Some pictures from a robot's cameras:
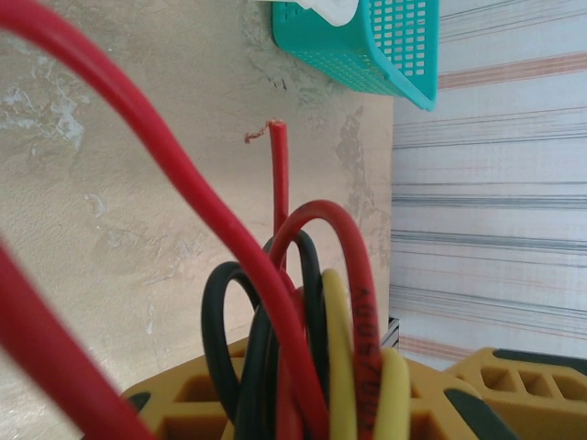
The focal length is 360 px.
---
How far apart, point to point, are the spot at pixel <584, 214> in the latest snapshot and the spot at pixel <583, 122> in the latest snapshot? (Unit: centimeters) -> 14.8
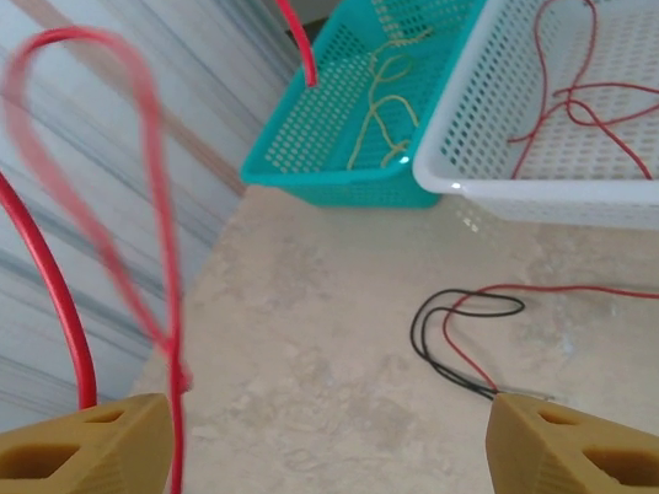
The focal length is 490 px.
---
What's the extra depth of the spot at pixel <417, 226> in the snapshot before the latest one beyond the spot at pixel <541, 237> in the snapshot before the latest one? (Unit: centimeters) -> 10.7
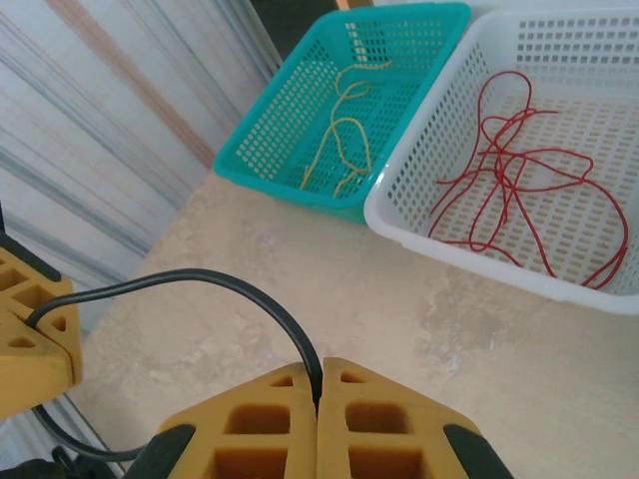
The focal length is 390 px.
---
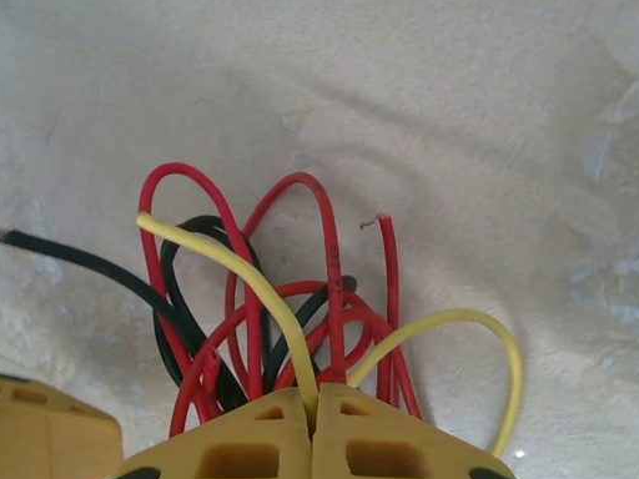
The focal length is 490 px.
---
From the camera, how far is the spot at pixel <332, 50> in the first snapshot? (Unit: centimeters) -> 30.2
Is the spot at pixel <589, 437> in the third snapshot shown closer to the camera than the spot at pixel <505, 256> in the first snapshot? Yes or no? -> yes
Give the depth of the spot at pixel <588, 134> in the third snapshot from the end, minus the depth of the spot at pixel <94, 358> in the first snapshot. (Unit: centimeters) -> 24.9
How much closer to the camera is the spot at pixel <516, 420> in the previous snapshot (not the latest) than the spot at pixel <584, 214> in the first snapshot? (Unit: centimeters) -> 21.8
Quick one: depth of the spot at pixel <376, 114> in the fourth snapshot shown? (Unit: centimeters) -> 14.2
